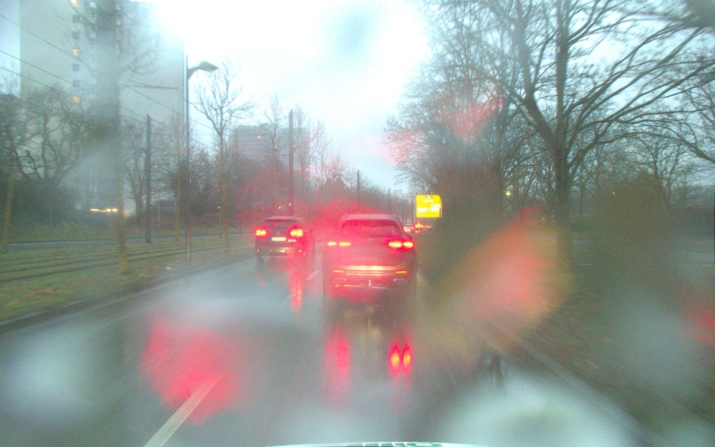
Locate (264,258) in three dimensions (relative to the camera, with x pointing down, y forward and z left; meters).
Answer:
(1.25, 20.62, 3.40)

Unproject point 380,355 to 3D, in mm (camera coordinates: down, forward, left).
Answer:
(2302, 10747, -313)

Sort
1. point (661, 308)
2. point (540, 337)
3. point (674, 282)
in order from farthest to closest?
point (674, 282) > point (661, 308) > point (540, 337)

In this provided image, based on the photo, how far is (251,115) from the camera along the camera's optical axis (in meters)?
25.0

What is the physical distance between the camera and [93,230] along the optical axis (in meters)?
54.6

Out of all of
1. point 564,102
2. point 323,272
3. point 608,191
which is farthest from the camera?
point 608,191

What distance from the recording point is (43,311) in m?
9.07

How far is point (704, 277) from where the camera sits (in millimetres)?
13694

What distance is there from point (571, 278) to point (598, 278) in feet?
2.00

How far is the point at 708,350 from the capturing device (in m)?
6.37

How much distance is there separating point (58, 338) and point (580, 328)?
6769 mm

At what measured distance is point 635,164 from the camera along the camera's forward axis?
47516 mm

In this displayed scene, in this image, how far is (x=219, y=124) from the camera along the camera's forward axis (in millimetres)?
25141

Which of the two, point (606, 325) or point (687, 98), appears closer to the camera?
point (606, 325)

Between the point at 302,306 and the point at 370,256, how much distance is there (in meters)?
1.47

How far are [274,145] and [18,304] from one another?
26.3m

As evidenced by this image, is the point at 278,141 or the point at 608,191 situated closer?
the point at 278,141

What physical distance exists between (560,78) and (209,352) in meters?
13.7

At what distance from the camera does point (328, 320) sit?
10.6m

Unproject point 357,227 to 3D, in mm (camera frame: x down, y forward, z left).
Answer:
(131, 10897, 103)

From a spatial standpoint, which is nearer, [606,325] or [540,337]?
[540,337]

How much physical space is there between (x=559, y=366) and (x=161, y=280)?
34.4ft

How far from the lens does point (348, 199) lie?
10.8 metres
